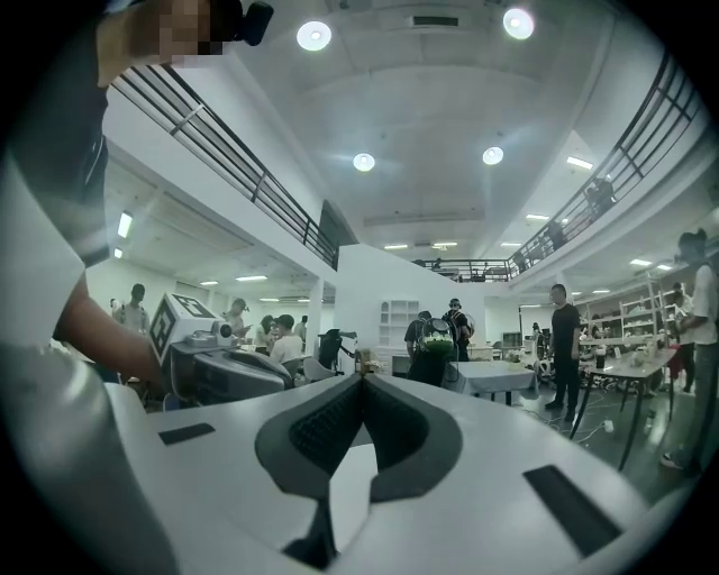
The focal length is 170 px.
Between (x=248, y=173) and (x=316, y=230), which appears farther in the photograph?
(x=316, y=230)

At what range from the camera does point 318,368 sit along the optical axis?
2081mm

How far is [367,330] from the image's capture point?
4560 mm

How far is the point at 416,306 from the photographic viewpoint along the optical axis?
4.443 metres

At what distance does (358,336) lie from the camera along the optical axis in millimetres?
4580

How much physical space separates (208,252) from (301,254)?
2.421 metres

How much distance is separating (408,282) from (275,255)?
3.450m

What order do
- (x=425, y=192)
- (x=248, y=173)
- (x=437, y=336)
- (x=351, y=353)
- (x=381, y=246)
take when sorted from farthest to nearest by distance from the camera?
(x=381, y=246)
(x=425, y=192)
(x=351, y=353)
(x=248, y=173)
(x=437, y=336)

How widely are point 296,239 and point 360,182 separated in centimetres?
339.2

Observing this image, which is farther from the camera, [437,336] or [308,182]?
[308,182]

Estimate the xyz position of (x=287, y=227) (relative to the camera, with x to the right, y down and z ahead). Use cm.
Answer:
(-170.2, -142.8, 362.8)

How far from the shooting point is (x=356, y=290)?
5.035m

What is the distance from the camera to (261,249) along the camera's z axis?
3058 millimetres

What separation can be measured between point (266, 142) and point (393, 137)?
3.266 metres

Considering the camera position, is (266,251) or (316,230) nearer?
(266,251)

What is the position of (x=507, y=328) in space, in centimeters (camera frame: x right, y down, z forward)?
(654.8, 176.3, 612.7)

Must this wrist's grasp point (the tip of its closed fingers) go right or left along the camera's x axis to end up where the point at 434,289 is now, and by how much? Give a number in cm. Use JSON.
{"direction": "right", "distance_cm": 203.1}

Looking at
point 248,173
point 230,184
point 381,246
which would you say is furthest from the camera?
point 381,246

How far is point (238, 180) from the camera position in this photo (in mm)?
2224

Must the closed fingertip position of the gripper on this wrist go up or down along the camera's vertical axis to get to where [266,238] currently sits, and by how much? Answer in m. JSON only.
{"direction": "up", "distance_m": 0.970}

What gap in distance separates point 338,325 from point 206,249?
4.019 m

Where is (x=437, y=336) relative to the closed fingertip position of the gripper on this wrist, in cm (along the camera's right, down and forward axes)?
(80.0, 43.5, 153.0)

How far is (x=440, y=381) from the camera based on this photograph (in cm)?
186.1

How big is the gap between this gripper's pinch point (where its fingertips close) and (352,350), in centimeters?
374.2

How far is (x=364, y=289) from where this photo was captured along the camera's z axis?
497.1 centimetres

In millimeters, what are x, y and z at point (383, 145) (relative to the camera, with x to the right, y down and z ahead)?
(651, -4088, 3968)

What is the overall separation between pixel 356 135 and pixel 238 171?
326.9 centimetres
